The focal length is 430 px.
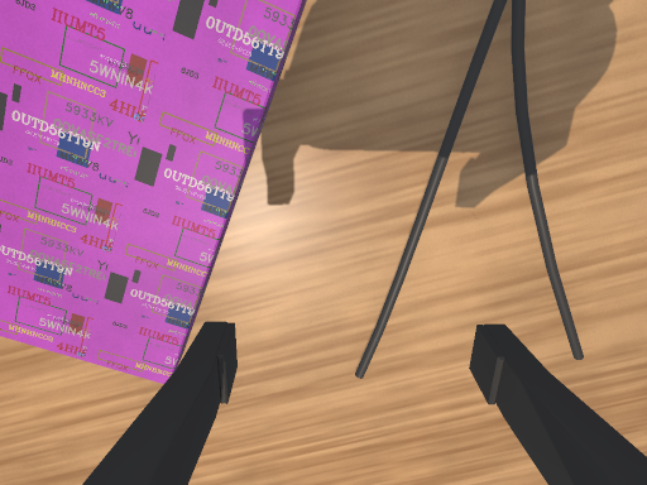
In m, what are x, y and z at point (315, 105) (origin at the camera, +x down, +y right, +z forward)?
(-0.057, -0.003, 0.180)

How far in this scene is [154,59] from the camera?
14.8 cm

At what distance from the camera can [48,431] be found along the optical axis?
241 mm

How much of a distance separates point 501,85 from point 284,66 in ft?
0.295

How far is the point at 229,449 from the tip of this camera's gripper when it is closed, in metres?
0.165

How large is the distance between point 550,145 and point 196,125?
150 millimetres

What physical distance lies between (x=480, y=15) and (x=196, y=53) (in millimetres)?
110

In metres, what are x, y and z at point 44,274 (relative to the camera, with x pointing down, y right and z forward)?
(0.013, -0.115, 0.177)

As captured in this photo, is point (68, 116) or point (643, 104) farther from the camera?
point (643, 104)

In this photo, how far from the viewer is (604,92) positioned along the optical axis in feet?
0.593

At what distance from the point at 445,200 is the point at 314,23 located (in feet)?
0.308

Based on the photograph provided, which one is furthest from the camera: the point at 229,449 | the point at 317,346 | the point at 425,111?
the point at 229,449

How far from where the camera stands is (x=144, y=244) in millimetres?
173

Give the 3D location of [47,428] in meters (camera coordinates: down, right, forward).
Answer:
(0.105, -0.155, 0.241)

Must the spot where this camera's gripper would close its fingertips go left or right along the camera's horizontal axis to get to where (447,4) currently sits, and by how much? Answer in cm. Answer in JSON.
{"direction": "right", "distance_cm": 3.9}

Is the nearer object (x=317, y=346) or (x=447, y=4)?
(x=447, y=4)

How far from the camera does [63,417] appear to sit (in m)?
0.238

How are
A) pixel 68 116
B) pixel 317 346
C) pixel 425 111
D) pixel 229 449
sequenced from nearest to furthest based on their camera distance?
pixel 68 116, pixel 425 111, pixel 317 346, pixel 229 449

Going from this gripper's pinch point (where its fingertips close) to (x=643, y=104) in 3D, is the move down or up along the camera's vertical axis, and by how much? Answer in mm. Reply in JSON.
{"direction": "up", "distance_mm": 90}

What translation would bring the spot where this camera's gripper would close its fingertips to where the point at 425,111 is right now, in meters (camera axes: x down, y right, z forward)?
(-0.086, 0.034, 0.055)

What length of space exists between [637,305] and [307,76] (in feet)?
0.658

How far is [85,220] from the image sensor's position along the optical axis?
0.552ft

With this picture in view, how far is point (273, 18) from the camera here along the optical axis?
14.4cm

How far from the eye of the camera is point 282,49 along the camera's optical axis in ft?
0.483

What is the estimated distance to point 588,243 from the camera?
0.677 feet

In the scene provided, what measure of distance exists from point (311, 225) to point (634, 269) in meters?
0.162
